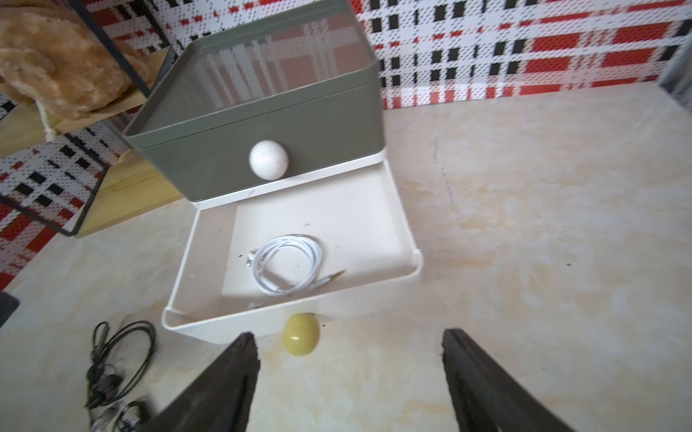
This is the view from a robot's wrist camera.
Question: The gripper tips — how far from the yellow knob?
Answer: 9.7 cm

